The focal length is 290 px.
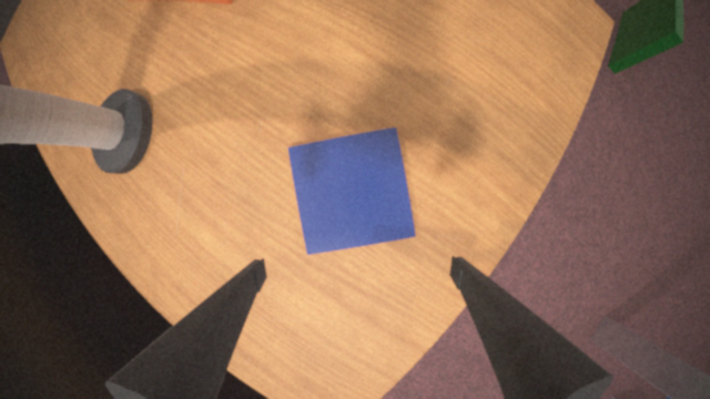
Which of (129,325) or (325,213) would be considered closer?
(325,213)

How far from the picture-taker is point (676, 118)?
0.87 m

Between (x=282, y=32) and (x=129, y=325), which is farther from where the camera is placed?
(x=129, y=325)

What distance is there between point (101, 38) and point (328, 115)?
347 mm

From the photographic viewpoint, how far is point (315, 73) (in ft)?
0.76

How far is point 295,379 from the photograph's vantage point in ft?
0.79

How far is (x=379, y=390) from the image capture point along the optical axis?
238mm

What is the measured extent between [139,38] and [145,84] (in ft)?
0.23

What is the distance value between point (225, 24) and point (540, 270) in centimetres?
119.7

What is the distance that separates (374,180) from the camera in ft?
0.73

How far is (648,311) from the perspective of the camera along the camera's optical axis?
0.92 metres

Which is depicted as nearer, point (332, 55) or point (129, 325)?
point (332, 55)

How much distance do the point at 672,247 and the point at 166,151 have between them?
6.790 feet

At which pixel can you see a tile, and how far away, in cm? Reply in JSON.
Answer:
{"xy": [352, 191], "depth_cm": 22.5}

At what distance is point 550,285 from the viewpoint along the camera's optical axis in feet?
3.11

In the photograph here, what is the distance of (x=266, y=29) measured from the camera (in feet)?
0.76

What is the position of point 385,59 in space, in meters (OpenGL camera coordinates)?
(0.026, 0.119, -0.227)

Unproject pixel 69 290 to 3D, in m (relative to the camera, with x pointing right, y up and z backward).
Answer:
(-0.436, -0.140, -0.277)
